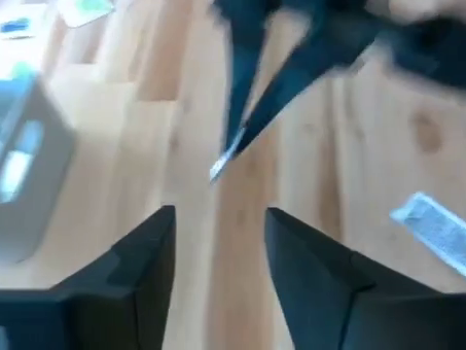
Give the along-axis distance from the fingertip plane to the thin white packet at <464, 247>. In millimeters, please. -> 84 mm
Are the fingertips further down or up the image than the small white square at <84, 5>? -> down
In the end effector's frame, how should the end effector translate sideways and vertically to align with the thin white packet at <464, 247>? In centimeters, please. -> right: 16.1 cm and down: 6.4 cm
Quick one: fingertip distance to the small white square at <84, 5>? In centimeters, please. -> 35.7 cm
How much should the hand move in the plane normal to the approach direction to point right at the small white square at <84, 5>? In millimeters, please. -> left: 136 mm and up: 100 mm
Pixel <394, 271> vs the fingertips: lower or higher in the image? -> lower
